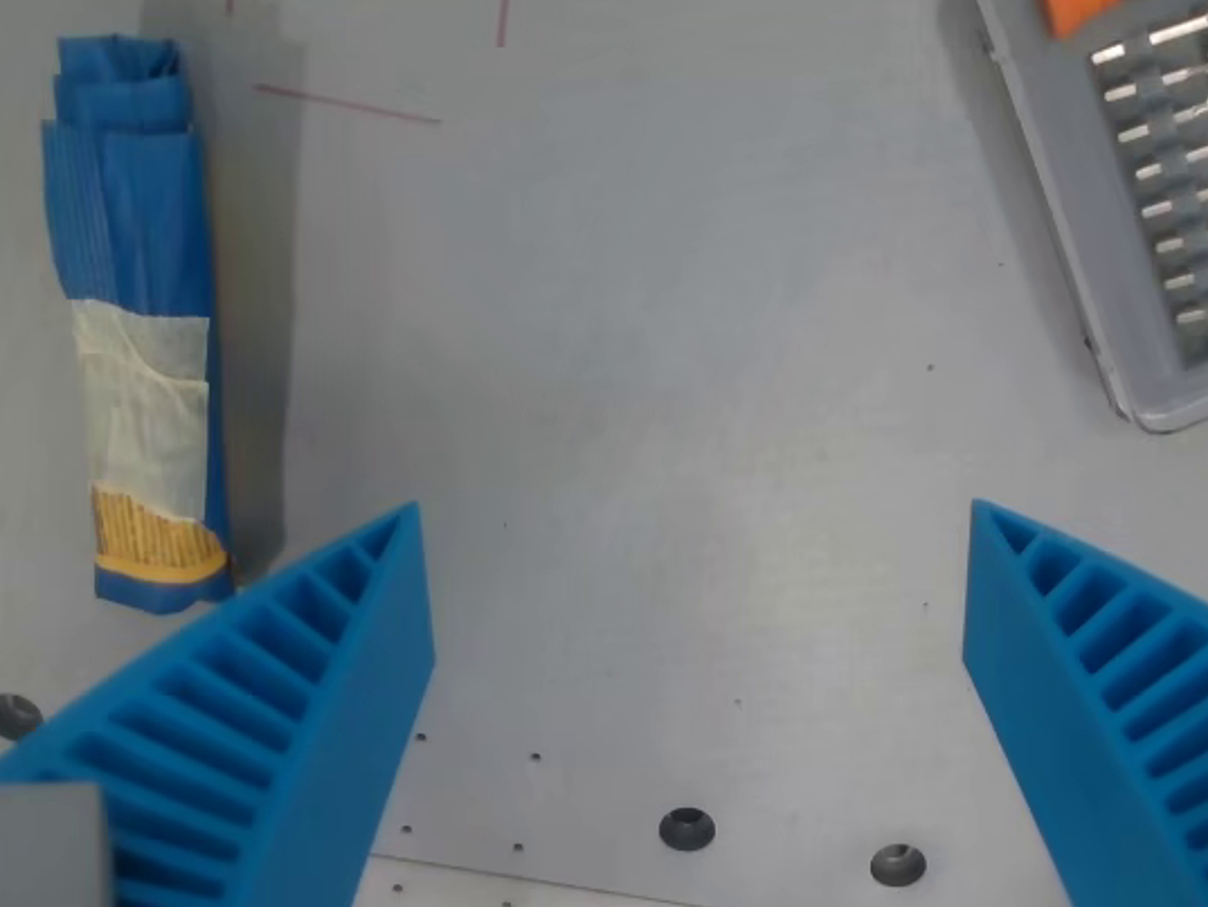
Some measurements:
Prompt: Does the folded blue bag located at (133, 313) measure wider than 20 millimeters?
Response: yes

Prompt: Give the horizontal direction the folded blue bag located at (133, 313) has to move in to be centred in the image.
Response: right

